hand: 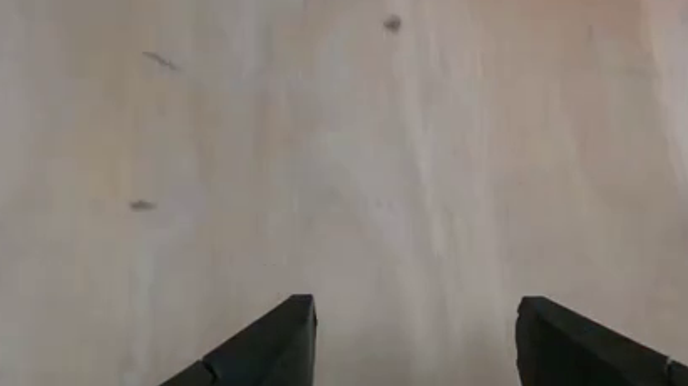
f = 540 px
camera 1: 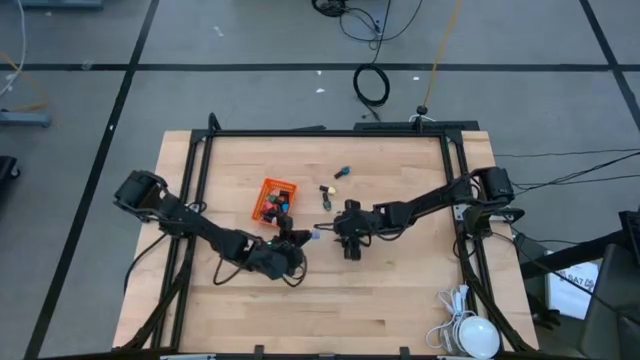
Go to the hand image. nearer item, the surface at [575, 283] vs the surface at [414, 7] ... surface at [575, 283]
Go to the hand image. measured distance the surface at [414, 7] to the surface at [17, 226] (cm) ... 11.2
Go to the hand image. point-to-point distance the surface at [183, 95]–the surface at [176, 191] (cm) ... 2.6
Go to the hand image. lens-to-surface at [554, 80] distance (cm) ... 14.1
